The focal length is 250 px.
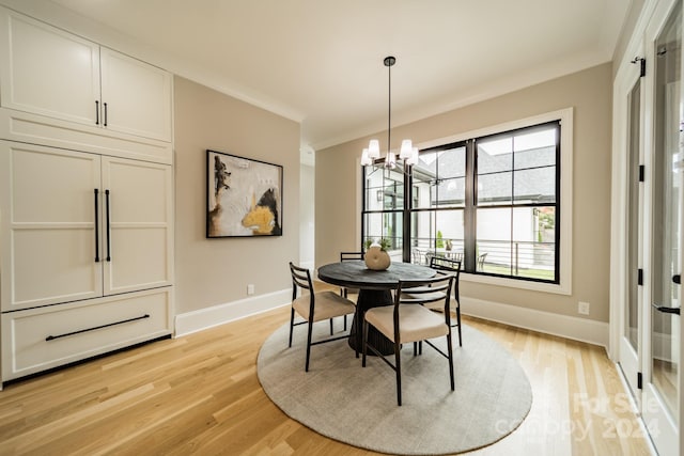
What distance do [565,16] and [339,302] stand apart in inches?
120

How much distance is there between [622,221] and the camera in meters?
2.07

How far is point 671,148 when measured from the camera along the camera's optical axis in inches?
53.9

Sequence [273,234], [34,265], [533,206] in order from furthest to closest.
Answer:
[273,234]
[533,206]
[34,265]

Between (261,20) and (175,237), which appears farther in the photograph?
(175,237)

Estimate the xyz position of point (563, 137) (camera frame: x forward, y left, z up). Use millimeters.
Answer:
(2643, -2315, 949)

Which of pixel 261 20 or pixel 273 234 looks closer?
pixel 261 20

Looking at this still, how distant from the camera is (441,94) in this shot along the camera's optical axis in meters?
3.29

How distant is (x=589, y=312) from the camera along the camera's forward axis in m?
2.52

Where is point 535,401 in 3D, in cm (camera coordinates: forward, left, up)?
(168, -129, -115)

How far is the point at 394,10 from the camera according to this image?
2.00 meters

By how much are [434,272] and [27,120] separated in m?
3.47

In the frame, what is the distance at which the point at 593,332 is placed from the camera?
8.13 feet

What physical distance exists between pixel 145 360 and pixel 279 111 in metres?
3.27

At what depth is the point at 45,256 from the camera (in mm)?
1985

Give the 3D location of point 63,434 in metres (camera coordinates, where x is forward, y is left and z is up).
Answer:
(1.43, 1.58, -1.17)

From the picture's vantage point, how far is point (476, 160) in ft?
10.8

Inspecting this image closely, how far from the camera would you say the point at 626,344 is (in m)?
1.92

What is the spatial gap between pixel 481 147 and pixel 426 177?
0.84 m

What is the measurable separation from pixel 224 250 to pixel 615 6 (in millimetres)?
4143

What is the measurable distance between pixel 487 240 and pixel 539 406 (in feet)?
6.75

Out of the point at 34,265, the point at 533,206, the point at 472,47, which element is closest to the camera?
the point at 34,265
